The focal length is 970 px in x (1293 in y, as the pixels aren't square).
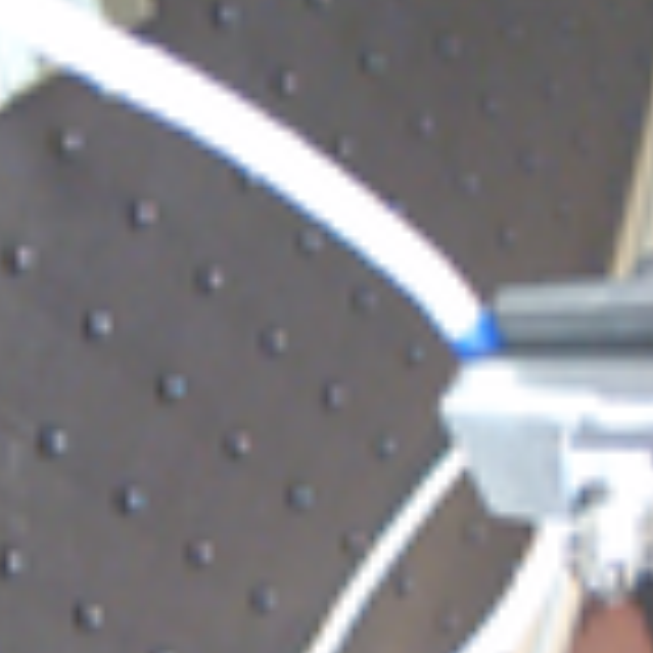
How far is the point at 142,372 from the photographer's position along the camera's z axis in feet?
0.815

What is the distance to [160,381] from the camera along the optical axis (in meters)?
0.253

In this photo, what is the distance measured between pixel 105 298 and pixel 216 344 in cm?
3.5

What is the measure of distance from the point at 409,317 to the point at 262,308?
0.057m

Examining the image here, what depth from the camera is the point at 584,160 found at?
0.370 metres

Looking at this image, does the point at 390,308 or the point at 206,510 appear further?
the point at 390,308

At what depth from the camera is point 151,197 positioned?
0.250 m

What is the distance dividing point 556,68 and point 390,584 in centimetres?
16.1

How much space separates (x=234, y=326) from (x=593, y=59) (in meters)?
0.189

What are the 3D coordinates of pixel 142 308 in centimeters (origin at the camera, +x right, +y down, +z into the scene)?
(-4.8, -0.4, 24.8)

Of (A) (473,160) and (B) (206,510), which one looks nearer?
(B) (206,510)

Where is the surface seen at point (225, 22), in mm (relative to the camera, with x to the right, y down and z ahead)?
(-28, -64, 266)

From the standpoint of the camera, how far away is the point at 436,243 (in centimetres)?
31.7

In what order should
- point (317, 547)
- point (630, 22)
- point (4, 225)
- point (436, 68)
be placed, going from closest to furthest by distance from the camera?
1. point (4, 225)
2. point (317, 547)
3. point (436, 68)
4. point (630, 22)

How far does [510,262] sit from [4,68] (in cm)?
20.0

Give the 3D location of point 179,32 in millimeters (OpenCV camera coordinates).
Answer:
(-39, -60, 255)

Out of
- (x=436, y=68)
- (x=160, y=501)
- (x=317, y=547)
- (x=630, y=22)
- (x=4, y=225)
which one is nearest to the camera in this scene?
(x=4, y=225)

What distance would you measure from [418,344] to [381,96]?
0.061 meters

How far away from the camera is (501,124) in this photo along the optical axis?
1.109ft

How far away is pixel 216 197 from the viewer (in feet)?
0.860

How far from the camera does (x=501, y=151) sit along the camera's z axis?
339 mm

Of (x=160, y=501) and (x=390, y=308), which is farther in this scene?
(x=390, y=308)

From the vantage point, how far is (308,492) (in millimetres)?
284
